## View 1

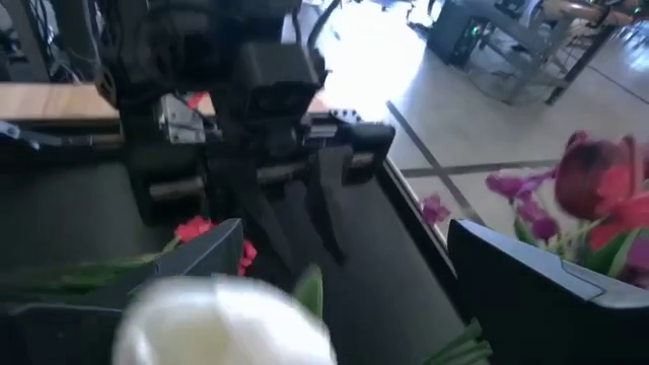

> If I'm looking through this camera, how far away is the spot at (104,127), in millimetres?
~478mm
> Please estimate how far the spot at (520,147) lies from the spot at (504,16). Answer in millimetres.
~1252mm
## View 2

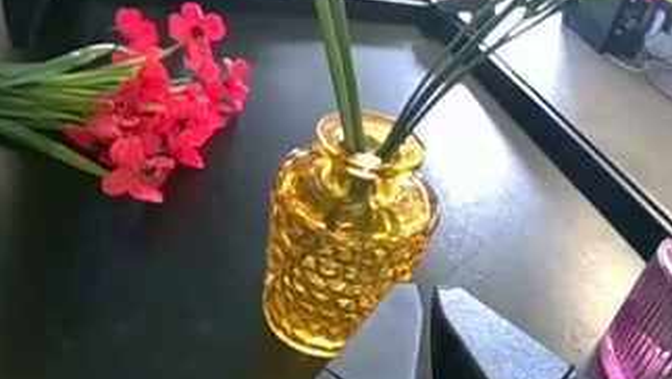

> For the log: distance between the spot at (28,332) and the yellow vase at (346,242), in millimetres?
~138mm
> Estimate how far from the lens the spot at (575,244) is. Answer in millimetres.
~427mm
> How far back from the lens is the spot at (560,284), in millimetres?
~390mm
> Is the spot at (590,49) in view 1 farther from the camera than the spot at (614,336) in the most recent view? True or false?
true
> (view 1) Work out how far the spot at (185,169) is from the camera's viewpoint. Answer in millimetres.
~199mm
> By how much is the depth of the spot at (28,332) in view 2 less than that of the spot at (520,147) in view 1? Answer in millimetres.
2119mm
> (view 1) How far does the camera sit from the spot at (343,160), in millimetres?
~230mm
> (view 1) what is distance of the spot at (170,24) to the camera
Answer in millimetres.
~265mm
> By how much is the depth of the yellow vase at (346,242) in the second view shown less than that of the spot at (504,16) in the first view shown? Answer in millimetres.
2557mm
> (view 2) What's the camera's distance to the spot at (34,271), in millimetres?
~313mm
